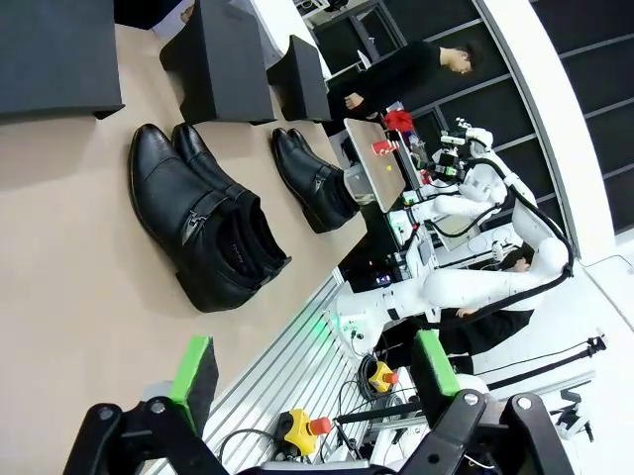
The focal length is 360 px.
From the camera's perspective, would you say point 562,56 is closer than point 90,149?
No

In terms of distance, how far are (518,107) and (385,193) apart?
3175 mm

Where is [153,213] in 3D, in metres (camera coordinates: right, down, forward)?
(-0.199, -0.036, 0.407)

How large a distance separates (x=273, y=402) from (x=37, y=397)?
559 mm

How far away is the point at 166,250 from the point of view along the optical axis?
1.407ft

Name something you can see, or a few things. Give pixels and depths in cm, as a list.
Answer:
- emergency-stop box (296, 429): 66.4 cm

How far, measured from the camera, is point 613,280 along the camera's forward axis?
3227 mm

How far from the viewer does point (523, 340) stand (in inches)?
132.74

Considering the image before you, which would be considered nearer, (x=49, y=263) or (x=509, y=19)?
(x=49, y=263)

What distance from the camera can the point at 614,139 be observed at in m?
3.354

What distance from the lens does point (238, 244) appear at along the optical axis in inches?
17.57

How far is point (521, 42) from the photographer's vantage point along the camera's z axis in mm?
3485

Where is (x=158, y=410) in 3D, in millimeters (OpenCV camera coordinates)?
(-49, 52, 96)

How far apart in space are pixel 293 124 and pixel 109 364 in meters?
0.799

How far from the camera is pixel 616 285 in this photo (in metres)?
3.112

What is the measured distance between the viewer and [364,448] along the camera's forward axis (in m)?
0.970

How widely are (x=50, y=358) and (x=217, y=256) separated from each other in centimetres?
22.2

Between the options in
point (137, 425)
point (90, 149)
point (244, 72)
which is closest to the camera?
point (137, 425)
